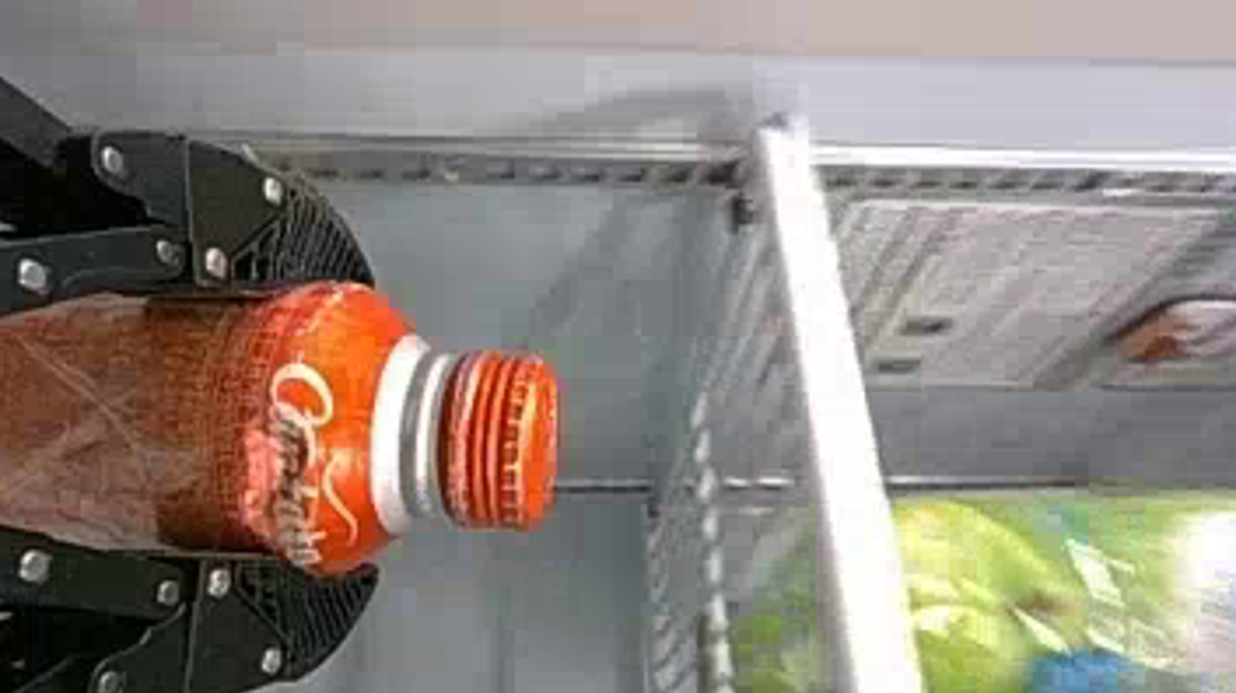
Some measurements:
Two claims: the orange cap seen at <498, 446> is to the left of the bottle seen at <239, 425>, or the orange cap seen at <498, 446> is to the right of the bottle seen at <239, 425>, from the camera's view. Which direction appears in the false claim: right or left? left
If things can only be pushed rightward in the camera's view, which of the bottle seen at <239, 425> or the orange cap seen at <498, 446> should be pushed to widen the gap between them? the orange cap
